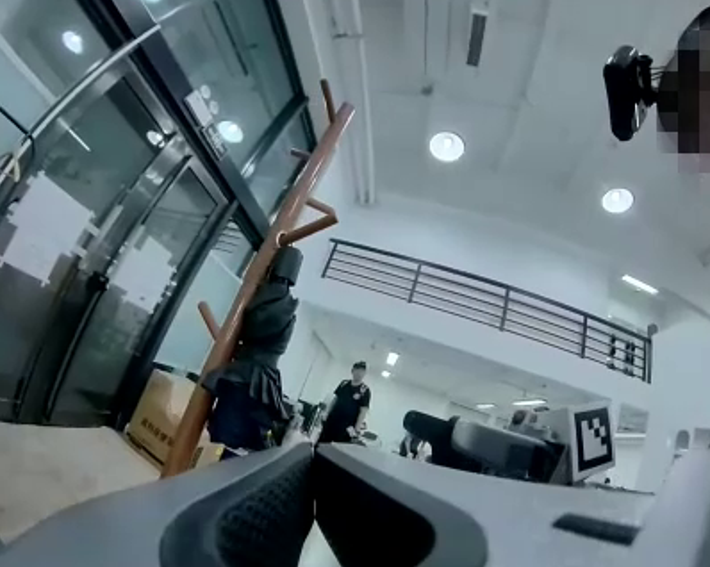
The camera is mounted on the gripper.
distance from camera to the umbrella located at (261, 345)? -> Around 0.31 m.
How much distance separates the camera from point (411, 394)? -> Around 6.48 m.
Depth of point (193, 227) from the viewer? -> Around 2.08 m.
